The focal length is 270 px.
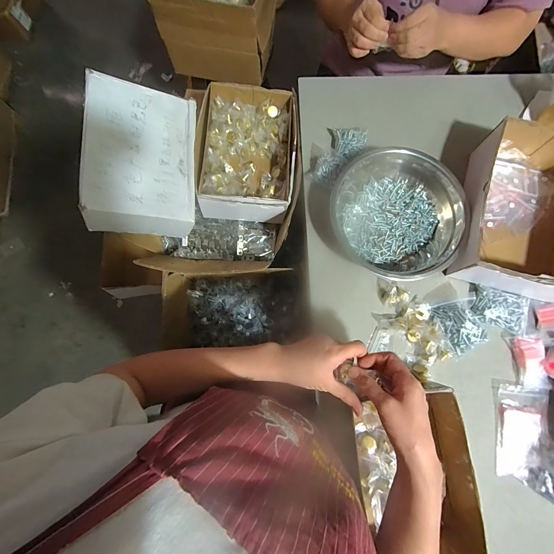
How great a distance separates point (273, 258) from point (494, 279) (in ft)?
1.49

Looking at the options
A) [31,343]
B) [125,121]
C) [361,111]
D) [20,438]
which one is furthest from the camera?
[31,343]

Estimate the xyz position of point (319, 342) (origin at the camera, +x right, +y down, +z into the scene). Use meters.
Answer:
(0.061, 0.094, 0.389)

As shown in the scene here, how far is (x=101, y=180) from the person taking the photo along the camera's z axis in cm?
48.4

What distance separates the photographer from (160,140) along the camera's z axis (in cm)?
54.9

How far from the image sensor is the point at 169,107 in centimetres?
56.7

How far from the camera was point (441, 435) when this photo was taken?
476 millimetres

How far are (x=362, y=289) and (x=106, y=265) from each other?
77.1cm

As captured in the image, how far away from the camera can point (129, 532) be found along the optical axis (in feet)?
0.57

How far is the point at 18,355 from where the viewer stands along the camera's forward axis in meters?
1.28

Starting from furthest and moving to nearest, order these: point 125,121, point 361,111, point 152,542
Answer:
point 361,111, point 125,121, point 152,542

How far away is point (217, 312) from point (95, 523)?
1.988 ft

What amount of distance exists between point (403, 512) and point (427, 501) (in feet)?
0.10

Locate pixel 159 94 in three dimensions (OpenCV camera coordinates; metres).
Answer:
(-0.241, -0.375, 0.561)

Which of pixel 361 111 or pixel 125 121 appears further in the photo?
pixel 361 111

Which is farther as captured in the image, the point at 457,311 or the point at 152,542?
the point at 457,311

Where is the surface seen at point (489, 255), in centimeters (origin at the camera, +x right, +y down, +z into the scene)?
(42.0, -4.3, 54.1)

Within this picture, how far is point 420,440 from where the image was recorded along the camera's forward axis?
312 mm

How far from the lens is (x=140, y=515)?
181 millimetres

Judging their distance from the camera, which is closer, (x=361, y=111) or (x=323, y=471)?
(x=323, y=471)

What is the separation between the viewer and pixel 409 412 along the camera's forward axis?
1.069 ft

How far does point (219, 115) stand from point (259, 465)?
0.66m

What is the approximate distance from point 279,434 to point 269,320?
0.46 metres
